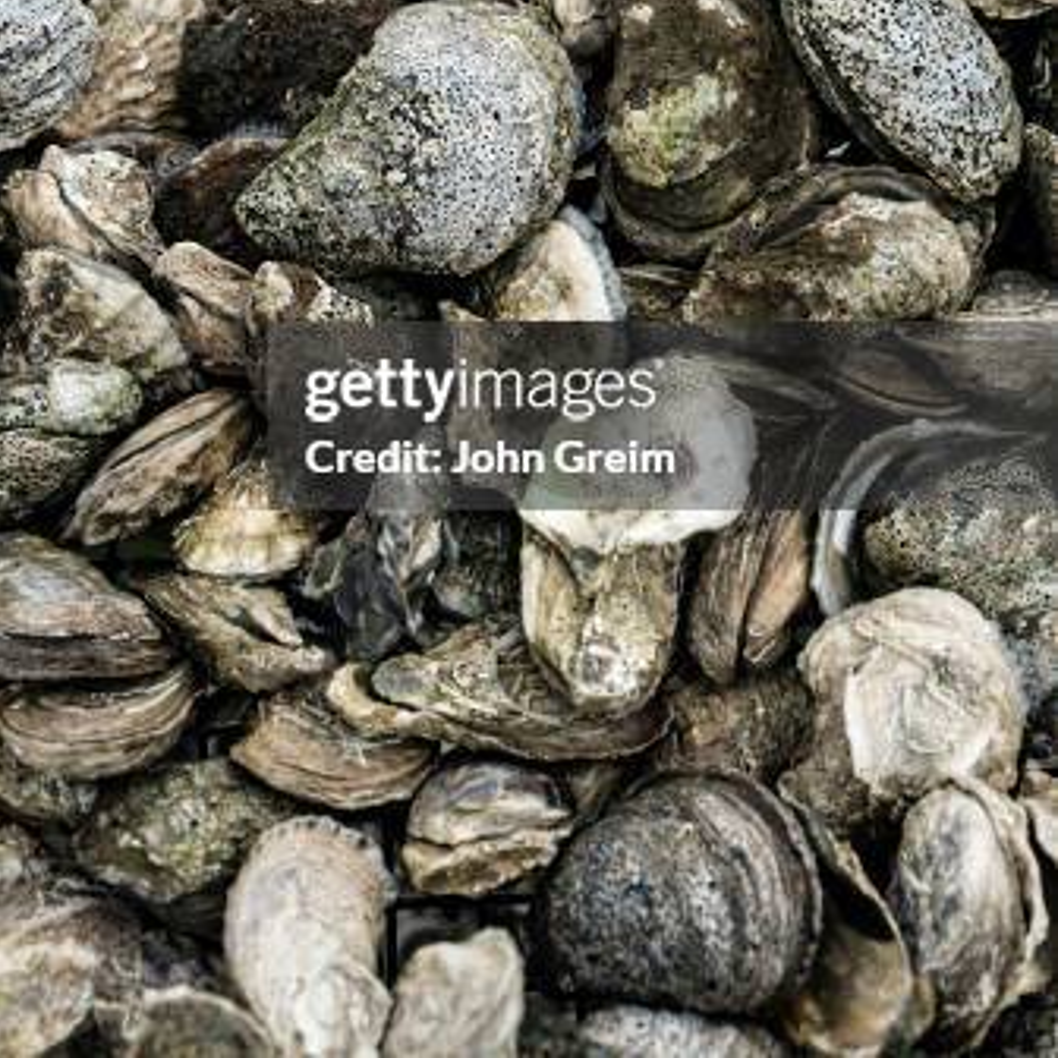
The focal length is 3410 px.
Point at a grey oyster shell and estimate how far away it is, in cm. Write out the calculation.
Position in the image: (426, 149)
Endpoints: (266, 247), (568, 64)
Size in the image = √((568 − 266)² + (247 − 64)²) = 353 px
Physical size ≈ 8.7 cm
Depth = focal length × physical size ÷ size in the image = 3410 × 8.7 ÷ 353 = 84.0 cm
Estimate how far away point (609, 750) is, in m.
0.818
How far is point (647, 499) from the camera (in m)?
0.826
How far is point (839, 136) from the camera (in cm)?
87.3
